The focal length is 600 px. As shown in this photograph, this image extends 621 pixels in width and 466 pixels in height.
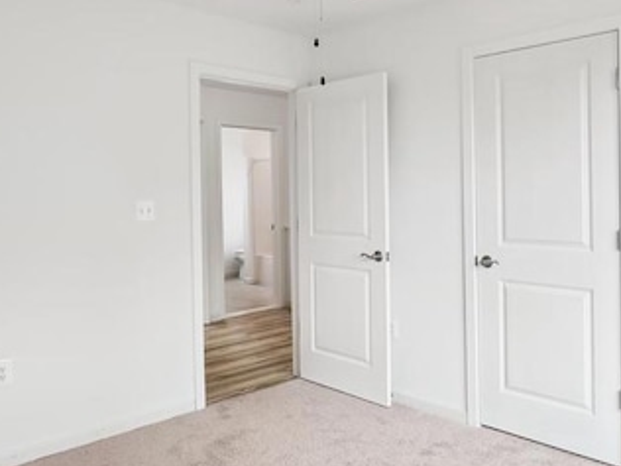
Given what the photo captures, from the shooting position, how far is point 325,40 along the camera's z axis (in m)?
4.15

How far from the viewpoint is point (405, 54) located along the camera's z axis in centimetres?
361

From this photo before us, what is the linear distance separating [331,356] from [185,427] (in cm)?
109

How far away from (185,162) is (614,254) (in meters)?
2.38

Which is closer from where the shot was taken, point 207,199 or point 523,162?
point 523,162

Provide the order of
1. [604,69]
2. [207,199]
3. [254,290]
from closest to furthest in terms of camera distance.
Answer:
[604,69] < [207,199] < [254,290]

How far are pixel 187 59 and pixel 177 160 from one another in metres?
0.60

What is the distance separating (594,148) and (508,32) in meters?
0.79

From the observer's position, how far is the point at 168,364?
358cm

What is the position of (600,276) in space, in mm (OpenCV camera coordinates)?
(1368, 203, 2784)

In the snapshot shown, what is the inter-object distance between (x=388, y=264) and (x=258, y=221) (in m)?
5.09

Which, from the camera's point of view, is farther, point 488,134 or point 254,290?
point 254,290

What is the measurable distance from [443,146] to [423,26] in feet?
2.38

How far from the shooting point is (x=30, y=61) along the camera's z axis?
9.93 feet

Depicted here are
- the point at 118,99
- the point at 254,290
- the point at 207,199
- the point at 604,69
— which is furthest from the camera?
the point at 254,290

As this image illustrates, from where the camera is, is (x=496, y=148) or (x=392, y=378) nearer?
(x=496, y=148)

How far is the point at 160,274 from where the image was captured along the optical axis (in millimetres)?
3534

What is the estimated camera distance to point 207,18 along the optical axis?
3.67m

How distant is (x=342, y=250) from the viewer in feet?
12.9

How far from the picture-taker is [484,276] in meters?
3.25

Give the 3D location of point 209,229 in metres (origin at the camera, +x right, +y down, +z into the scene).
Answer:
(-1.05, -0.04, 6.38)

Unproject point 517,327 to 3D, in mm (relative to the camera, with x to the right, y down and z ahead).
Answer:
(1095, 496, 3130)

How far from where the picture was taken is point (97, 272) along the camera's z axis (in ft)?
10.8
